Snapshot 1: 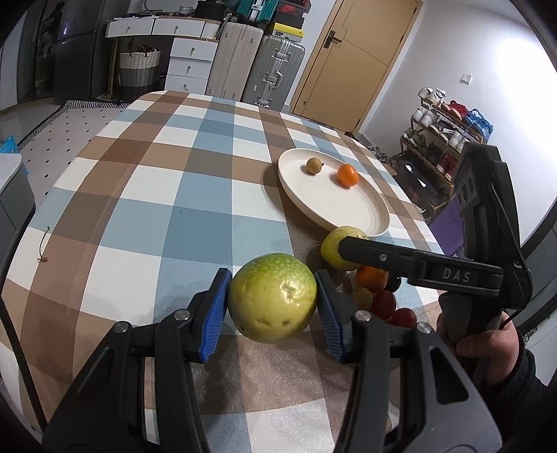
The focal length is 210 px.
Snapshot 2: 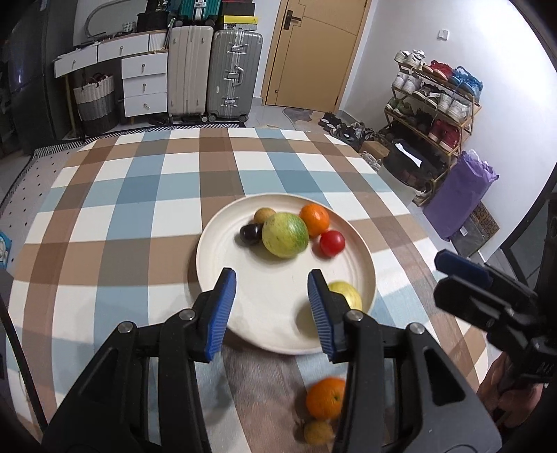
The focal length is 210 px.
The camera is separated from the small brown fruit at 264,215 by 28.8 centimeters.
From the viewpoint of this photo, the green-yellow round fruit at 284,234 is 24.8 centimeters away.
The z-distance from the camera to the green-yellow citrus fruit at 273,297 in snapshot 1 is 8.8 centimeters.
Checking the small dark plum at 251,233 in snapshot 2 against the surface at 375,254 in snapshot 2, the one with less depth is the small dark plum at 251,233 in snapshot 2.
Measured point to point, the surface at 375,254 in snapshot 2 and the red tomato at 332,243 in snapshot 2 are 10.4 centimeters apart.
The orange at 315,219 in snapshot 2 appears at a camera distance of 29.5 centimeters.
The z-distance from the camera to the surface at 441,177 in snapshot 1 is 137.4 centimeters.
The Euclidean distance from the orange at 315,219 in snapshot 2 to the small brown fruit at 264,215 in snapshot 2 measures 7.1 centimeters.
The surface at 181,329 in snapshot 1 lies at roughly 6.5 centimeters from the camera.
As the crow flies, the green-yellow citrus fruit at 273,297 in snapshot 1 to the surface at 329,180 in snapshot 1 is 36.6 centimeters.
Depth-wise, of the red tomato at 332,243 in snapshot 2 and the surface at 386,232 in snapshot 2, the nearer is the red tomato at 332,243 in snapshot 2.
